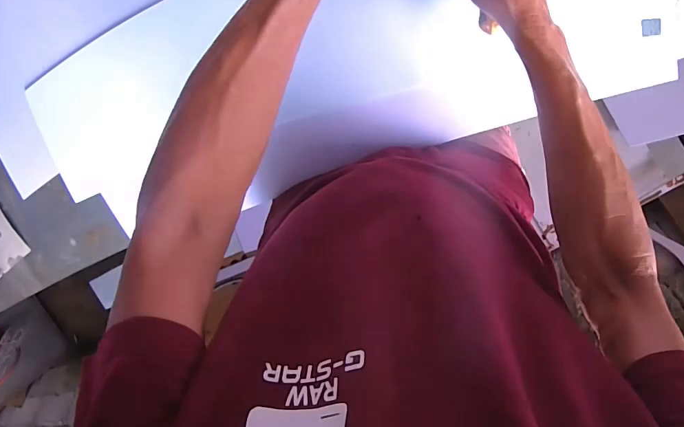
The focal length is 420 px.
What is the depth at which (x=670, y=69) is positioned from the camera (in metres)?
0.41

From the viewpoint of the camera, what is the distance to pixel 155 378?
0.19 metres

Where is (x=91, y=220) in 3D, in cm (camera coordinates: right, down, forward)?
(-41.9, 0.9, 61.2)

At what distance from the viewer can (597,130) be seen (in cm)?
28.9

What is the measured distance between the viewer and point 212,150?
0.837 feet

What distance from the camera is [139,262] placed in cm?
22.7

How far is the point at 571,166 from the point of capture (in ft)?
0.99

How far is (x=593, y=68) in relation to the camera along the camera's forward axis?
425 millimetres

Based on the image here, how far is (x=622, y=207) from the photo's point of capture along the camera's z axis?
0.923ft

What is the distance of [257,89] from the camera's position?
0.873 feet

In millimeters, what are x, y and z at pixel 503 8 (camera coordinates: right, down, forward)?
(124, -169, 297)
